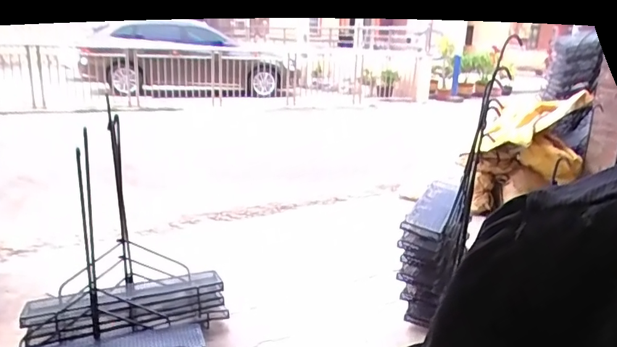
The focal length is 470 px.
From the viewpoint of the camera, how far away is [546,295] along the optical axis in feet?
0.744

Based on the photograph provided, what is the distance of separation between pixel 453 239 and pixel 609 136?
1.192m

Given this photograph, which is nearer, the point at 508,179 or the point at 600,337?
the point at 600,337

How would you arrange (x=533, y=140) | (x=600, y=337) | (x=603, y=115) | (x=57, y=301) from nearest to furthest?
1. (x=600, y=337)
2. (x=57, y=301)
3. (x=603, y=115)
4. (x=533, y=140)

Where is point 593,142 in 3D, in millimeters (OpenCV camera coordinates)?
(1417, -152, 2329)

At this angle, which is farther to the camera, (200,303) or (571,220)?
(200,303)

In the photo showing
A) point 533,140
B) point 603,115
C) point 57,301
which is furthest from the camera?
point 533,140

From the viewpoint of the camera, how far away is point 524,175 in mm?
2621

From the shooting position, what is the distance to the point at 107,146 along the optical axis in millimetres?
2157

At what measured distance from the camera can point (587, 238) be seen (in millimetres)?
215

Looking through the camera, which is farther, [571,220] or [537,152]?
[537,152]

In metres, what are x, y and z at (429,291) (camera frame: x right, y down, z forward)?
(0.450, 0.436, 1.737)

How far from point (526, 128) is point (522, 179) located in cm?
30.3

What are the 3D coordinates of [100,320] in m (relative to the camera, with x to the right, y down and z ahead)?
(-0.663, 0.468, 1.489)

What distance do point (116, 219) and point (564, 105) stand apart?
2.482m

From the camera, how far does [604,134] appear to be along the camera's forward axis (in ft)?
7.596

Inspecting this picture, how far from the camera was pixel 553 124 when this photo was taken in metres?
2.607

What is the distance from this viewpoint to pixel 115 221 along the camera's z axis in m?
2.590

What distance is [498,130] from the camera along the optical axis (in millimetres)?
2638

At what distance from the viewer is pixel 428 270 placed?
5.692ft

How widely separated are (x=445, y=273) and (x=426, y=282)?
0.088 metres

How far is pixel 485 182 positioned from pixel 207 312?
69.63 inches

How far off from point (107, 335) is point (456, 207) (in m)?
1.294
